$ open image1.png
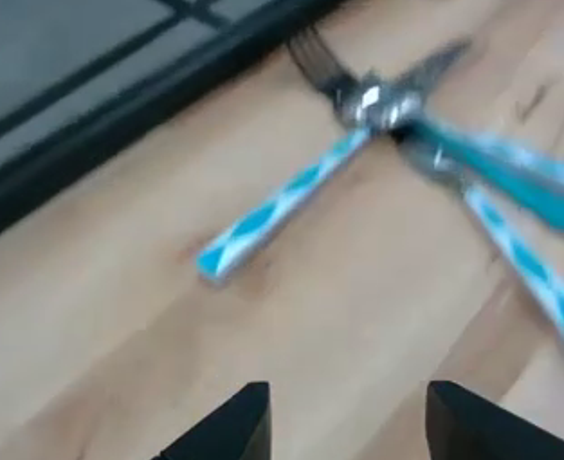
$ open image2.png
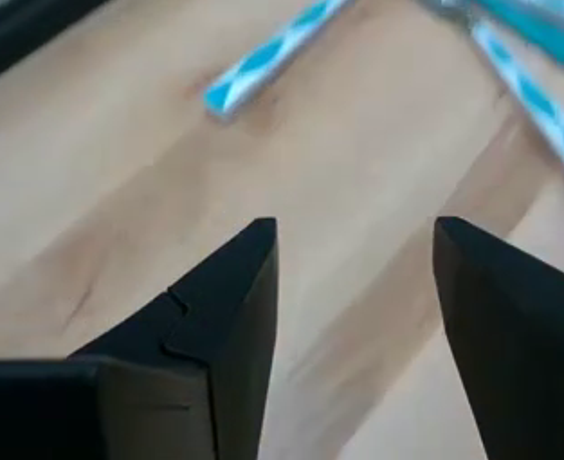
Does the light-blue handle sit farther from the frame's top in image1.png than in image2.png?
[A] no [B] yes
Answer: B
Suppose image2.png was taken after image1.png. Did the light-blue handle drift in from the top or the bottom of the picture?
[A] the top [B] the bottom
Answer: B
